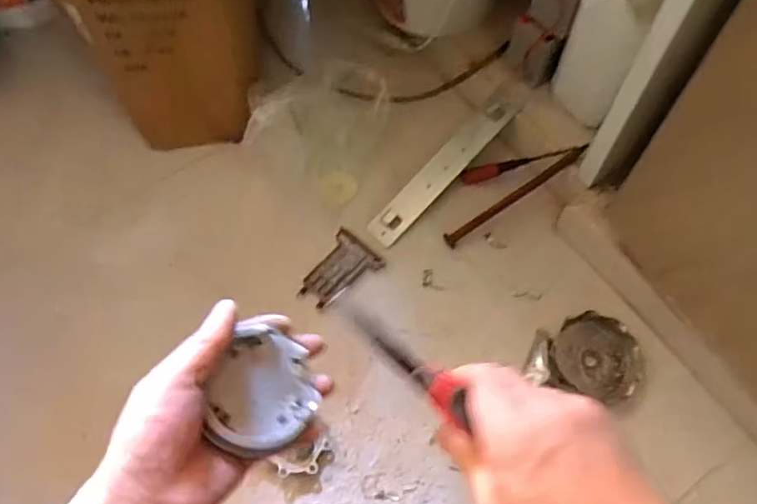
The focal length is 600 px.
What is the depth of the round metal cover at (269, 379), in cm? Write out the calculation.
Opposite edges: (264, 315), (263, 458)
Physical size ≈ 9.5 cm
Size in the image = √((264 − 263)² + (458 − 315)²) = 143 px
Distance from the camera = focal length × physical size ÷ size in the image = 600 × 9.5 ÷ 143 = 39.9 cm
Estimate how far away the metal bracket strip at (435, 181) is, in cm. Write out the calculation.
Opposite edges: (510, 97), (374, 240)
Physical size ≈ 29.3 cm
Size in the image = √((510 − 374)² + (240 − 97)²) = 197 px
Distance from the camera = focal length × physical size ÷ size in the image = 600 × 29.3 ÷ 197 = 89.2 cm
